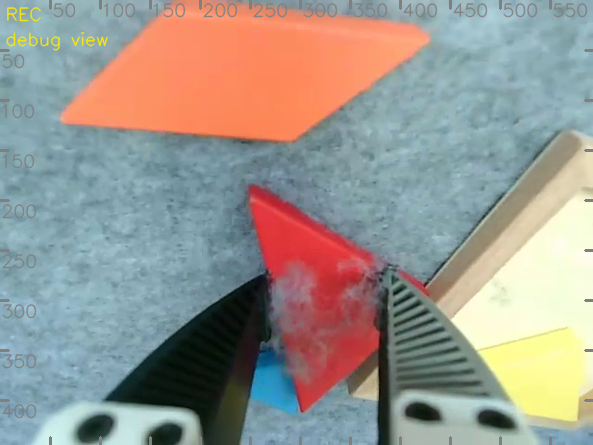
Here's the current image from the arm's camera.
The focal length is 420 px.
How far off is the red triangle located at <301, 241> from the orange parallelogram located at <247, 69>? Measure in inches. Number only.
1.9
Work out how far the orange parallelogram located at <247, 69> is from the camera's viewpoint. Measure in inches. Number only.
3.4
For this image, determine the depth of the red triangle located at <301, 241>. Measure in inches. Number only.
4.6
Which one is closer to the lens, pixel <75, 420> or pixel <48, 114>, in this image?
pixel <75, 420>
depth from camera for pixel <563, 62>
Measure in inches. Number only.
3.6
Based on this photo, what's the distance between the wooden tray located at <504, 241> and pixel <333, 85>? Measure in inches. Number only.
2.6
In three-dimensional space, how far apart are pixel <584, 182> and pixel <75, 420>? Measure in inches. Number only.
4.8
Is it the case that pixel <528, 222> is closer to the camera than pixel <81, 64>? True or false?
false
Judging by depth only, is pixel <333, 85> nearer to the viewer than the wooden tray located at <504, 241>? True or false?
true
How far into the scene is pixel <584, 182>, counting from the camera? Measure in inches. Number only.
4.1
